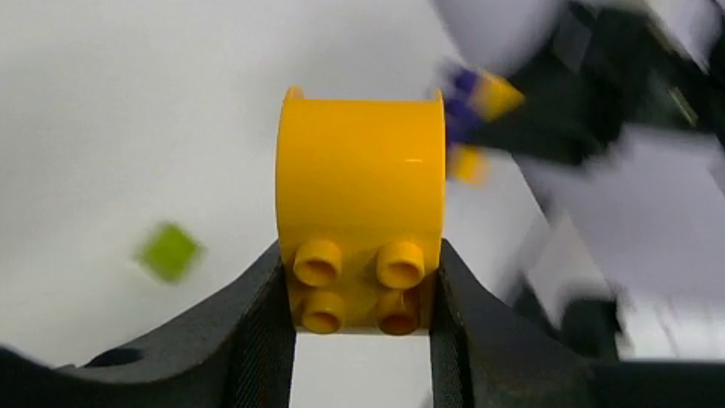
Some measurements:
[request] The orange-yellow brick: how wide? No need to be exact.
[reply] 3 cm
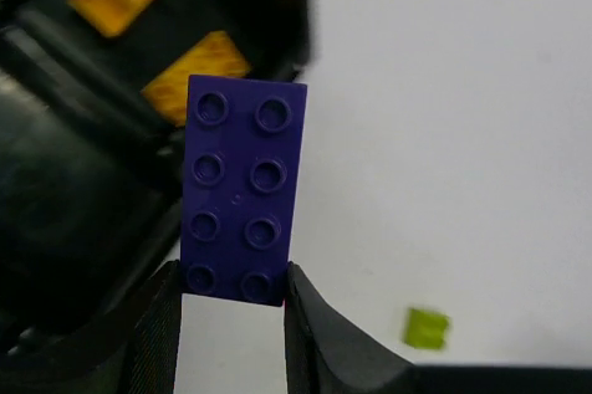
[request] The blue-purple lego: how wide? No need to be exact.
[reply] 3 cm
